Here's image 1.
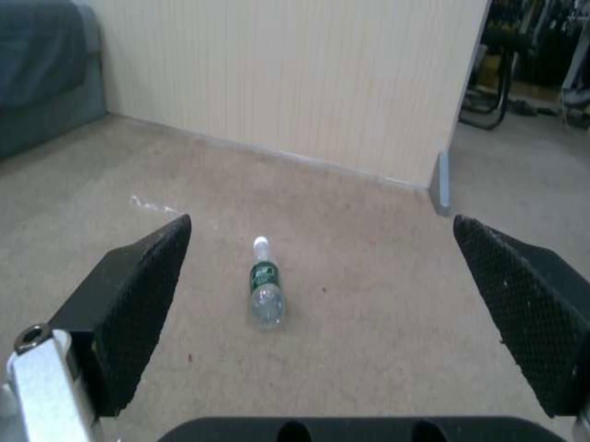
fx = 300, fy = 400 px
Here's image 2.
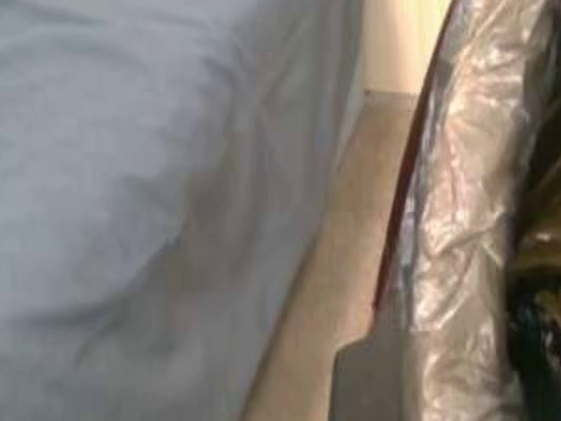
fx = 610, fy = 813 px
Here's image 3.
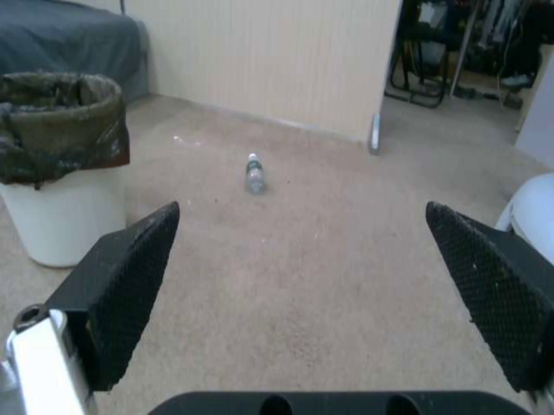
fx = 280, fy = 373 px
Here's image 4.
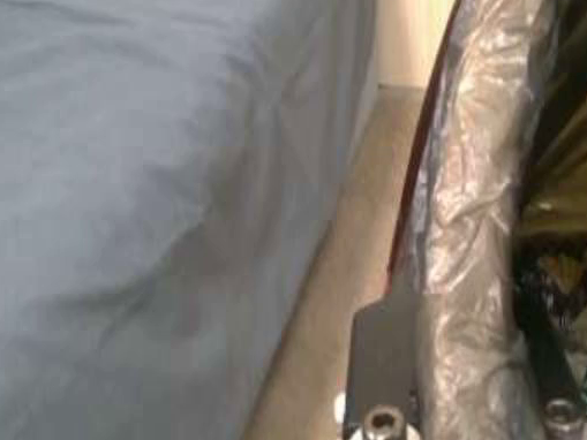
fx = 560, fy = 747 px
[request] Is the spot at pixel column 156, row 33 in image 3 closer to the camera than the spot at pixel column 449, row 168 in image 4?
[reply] no
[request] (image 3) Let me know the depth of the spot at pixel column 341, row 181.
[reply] 42.4 inches
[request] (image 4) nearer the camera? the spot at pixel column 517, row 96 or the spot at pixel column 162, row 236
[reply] the spot at pixel column 517, row 96
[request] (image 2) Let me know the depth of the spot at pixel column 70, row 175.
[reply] 16.4 inches
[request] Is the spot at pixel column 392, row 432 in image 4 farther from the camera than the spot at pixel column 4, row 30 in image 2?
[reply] no
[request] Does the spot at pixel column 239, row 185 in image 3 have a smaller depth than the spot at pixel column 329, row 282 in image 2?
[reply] no
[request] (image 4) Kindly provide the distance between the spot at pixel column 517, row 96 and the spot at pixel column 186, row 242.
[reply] 13.0 inches
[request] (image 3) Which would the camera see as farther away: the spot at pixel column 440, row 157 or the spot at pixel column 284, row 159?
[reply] the spot at pixel column 440, row 157
